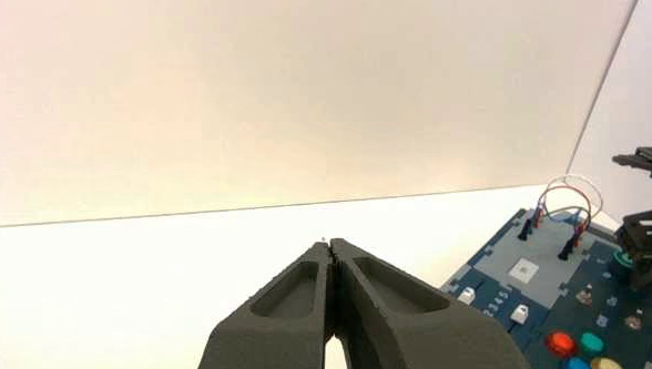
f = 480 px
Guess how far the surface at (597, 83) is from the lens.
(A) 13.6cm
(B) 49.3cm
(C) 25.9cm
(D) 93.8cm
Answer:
D
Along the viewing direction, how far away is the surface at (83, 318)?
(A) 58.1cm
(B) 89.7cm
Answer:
A
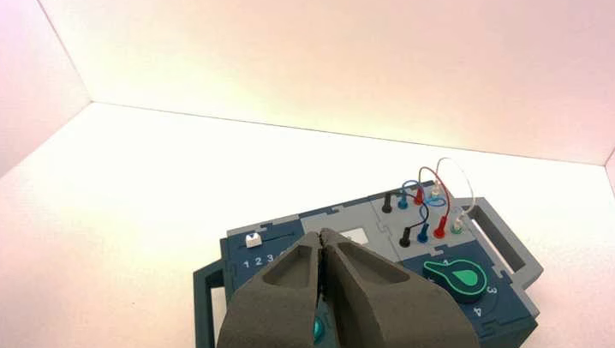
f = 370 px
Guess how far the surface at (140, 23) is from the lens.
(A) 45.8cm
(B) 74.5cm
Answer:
B
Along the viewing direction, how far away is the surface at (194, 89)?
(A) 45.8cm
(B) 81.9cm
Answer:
B
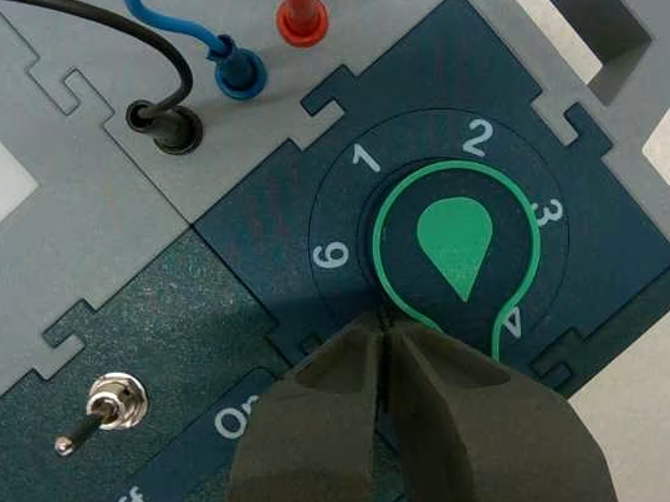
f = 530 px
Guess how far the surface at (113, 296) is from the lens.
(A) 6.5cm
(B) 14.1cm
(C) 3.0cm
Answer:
B
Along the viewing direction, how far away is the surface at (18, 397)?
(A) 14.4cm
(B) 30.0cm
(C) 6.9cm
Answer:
A
